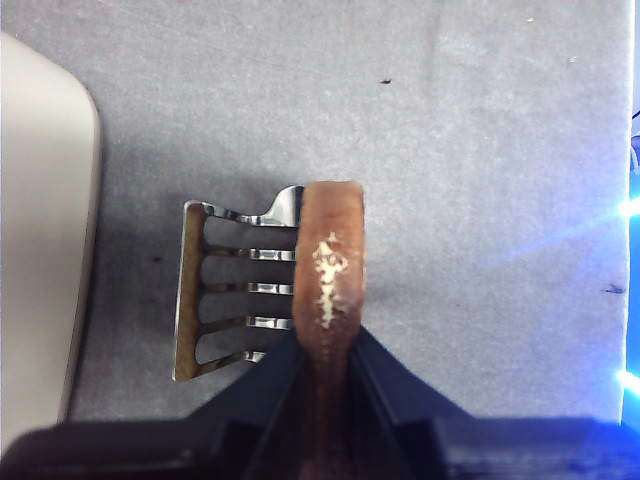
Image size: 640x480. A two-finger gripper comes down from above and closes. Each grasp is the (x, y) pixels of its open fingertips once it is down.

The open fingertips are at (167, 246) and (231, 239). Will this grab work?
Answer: Yes

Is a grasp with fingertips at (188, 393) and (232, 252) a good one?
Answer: Yes

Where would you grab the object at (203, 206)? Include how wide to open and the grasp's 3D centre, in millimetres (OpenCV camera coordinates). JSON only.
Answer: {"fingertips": [[173, 284], [228, 280]], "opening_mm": 29, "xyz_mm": [-65, 21, 232]}

